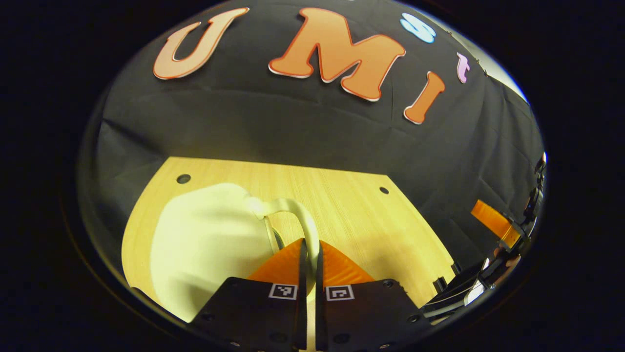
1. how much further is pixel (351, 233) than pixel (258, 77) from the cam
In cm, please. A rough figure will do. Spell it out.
Eleven centimetres
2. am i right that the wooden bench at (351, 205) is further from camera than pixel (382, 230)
Yep
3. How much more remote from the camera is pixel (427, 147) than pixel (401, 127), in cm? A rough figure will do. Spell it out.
Thirteen centimetres
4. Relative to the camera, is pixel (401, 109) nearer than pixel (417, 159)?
Yep
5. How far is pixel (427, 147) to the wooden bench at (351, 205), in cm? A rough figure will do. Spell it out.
Sixty-five centimetres
